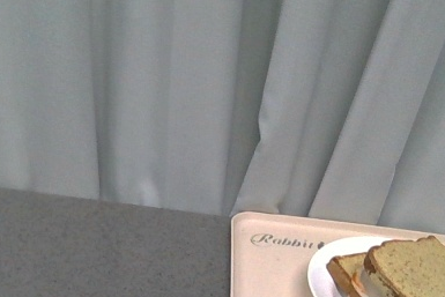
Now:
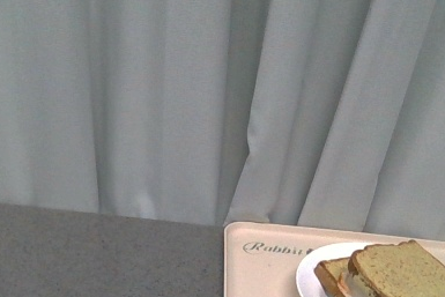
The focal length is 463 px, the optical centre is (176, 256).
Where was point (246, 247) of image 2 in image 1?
[254, 239]
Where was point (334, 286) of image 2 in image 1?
[348, 283]
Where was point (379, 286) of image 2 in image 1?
[398, 285]
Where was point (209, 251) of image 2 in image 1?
[215, 242]
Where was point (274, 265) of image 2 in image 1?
[284, 259]
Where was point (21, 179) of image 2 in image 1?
[18, 163]
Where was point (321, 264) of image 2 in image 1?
[335, 259]
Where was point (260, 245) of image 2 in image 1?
[269, 237]
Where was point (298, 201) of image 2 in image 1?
[310, 192]
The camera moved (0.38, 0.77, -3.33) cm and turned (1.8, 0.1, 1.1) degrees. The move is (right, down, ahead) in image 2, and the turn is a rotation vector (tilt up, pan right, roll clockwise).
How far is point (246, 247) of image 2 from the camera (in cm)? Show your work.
Same point in image 1: (254, 239)
Lens distortion: small
With the camera's turn undone = (254, 239) rotated by (-1.8, -0.1, -1.1) degrees = (253, 252)
Shift in x = 253 - 246 = 7 px, too small to triangulate
Estimated depth ≈ 66.2 cm
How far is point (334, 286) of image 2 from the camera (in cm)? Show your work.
Same point in image 1: (348, 283)
Lens distortion: small
With the camera's turn undone = (348, 283) rotated by (-1.8, -0.1, -1.1) degrees = (348, 294)
Shift in x = 348 - 334 = 14 px
Pixels from centre = 348 - 176 = 172 px
Depth = (focal length · move right - pixels from centre · move ahead) / shift = (463 · 0.38 - 172 · (-3.33)) / 14 = (175.94 - (-572.76)) / 14 = 748.7 / 14 = 53.5 cm
